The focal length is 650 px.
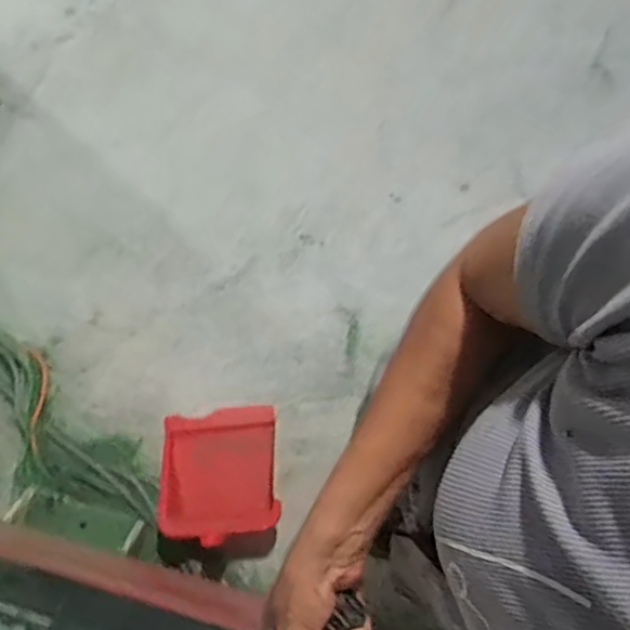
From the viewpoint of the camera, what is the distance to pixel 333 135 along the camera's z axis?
165.5 cm

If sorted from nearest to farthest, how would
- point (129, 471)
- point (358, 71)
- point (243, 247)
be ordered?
point (129, 471)
point (243, 247)
point (358, 71)

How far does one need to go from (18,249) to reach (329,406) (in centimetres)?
86.8

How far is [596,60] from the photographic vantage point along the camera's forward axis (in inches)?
73.73

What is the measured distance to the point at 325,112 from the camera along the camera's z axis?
1670 mm

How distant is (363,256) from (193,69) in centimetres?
67.1

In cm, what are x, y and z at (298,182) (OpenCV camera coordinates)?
(-4.2, -33.1, 161.0)

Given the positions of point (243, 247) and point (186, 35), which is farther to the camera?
point (186, 35)

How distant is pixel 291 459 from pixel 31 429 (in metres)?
0.577

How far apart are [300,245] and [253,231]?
11.7cm

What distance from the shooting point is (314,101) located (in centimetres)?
167.8

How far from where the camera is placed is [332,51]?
68.20 inches

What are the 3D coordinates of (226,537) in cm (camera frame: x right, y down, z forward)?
(-16.9, 42.7, 123.8)

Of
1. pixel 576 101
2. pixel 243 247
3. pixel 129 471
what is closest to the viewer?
pixel 129 471

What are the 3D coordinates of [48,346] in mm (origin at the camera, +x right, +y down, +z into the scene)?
(-619, 74, 1497)

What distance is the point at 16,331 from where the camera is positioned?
5.278 feet

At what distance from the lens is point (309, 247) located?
1.563 meters

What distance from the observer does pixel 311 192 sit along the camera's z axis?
1601mm

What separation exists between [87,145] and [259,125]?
0.436 m

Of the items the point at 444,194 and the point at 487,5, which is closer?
the point at 444,194

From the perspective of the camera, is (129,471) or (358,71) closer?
(129,471)

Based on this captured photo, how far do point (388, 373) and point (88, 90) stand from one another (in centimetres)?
147.7

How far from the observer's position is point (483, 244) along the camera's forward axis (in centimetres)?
40.9
